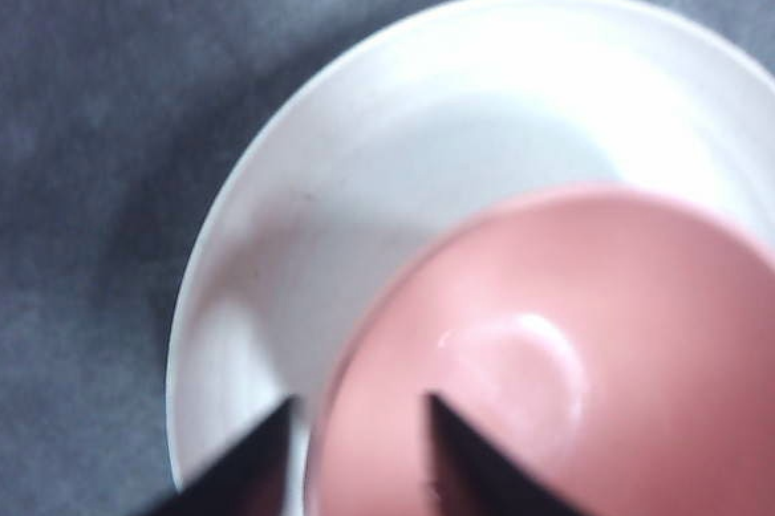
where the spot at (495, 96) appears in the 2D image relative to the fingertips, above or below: Above.
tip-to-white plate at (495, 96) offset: 4 centimetres right, 6 centimetres up, 8 centimetres forward.
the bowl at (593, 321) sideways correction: 6 centimetres right.
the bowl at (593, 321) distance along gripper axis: 5 centimetres.
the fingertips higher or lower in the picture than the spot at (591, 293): Lower.
